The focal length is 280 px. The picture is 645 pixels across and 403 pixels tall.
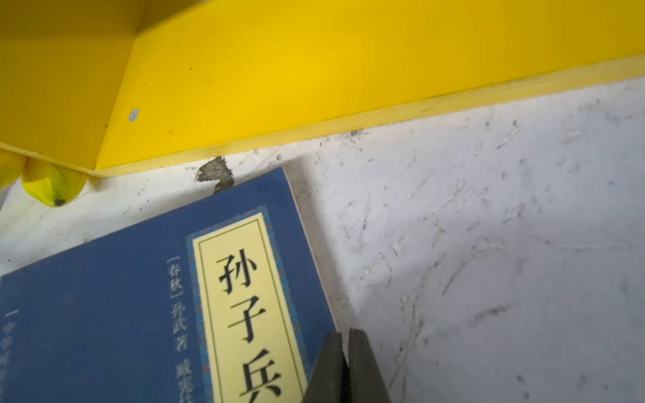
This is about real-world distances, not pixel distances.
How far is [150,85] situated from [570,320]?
0.26 metres

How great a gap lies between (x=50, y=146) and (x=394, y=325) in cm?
23.6

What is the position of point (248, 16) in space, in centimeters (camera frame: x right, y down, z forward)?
(-4.6, -10.9, 17.5)

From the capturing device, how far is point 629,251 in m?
0.08

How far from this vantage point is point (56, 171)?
20.2 cm

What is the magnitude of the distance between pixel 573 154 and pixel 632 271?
0.121 ft

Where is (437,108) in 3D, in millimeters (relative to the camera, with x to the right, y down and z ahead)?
(48, -36, 111)

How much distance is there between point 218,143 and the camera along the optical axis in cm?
15.9

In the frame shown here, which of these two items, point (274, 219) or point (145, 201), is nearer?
point (274, 219)

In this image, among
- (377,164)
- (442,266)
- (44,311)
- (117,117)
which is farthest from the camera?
(117,117)

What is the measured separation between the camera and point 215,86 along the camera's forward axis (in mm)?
173

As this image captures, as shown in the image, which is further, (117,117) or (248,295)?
(117,117)

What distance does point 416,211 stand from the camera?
11.0 cm

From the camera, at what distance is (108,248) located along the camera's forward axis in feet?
0.49

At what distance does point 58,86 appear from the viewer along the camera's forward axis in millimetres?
197

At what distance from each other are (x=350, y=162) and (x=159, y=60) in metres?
0.18

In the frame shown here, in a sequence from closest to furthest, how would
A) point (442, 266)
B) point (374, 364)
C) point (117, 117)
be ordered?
point (374, 364) → point (442, 266) → point (117, 117)

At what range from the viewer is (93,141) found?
0.21 meters

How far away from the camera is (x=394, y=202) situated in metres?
0.12

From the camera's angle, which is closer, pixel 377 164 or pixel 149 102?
pixel 377 164

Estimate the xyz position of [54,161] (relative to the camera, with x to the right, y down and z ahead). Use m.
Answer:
(-0.177, -0.025, 0.198)

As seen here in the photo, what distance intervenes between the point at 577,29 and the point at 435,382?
12.3 cm

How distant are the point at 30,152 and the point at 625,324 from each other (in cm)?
29.7
